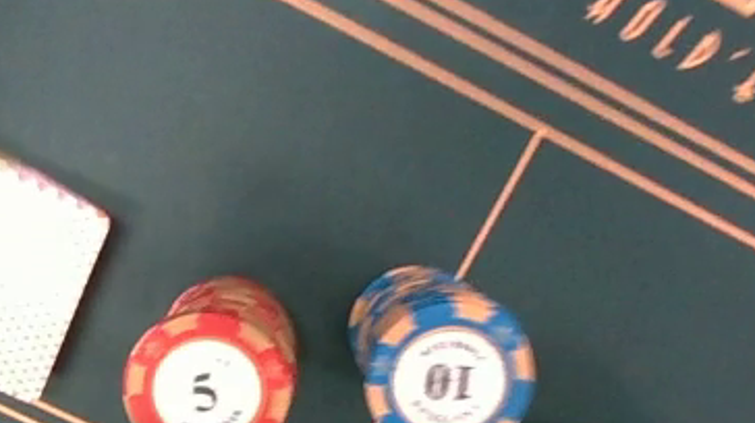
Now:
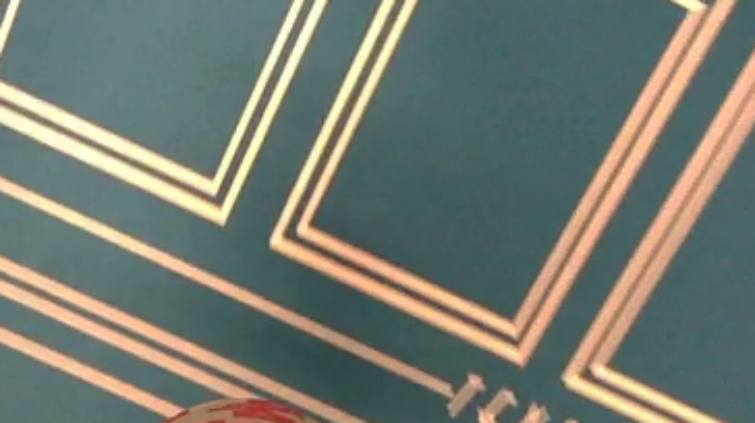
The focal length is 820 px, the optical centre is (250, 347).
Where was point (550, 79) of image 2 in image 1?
out of view
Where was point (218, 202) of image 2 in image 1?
out of view
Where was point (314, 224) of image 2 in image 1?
out of view
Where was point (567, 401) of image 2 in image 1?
out of view
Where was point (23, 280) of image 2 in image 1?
out of view
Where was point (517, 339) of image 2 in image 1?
out of view
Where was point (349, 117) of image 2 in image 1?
out of view
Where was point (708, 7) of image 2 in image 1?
out of view
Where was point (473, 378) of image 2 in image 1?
out of view
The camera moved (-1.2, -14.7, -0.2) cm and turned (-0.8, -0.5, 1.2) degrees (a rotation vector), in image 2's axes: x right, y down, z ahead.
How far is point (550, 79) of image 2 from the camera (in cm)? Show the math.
Match in image 1: out of view, so can't triangulate
Depth by eye ≈ 20.8 cm
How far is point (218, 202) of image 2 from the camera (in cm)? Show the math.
Match in image 1: out of view, so can't triangulate
Depth by eye ≈ 22.0 cm
